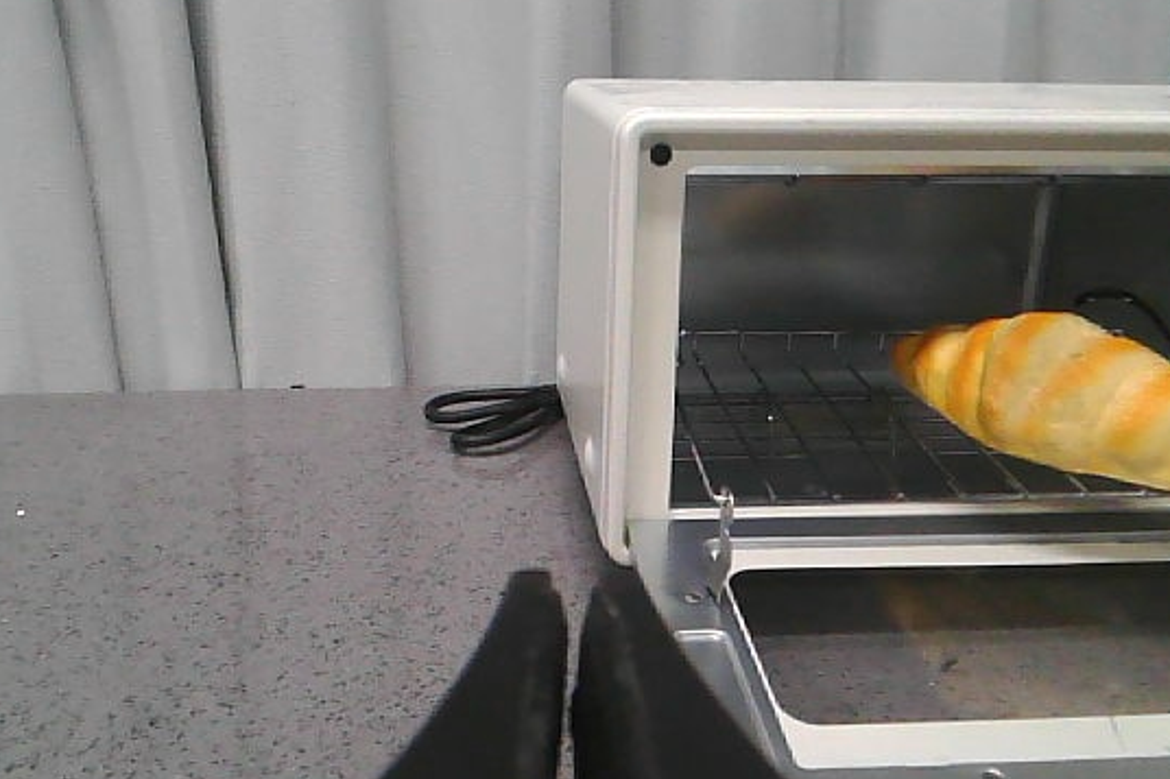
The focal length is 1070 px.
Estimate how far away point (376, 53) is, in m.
0.654
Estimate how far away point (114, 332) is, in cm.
68.7
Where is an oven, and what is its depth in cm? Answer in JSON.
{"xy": [998, 657], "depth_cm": 41.6}
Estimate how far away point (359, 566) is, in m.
0.478
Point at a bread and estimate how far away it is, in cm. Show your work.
Pixel: (1066, 396)
Opposite edges: (1070, 469), (1109, 335)
Size in the image = √((1109 - 1070)² + (469 - 335)²) = 140 px
Real size ≈ 5.3 cm
Distance from the camera = focal length · real size / size in the image = 1070 · 5.3 / 140 = 40.5 cm
